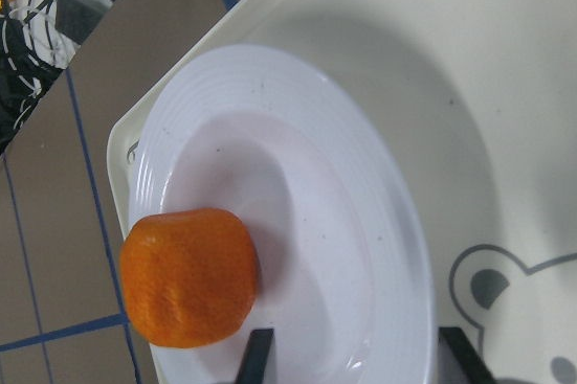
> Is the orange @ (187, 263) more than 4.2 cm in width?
yes
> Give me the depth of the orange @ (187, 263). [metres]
0.231
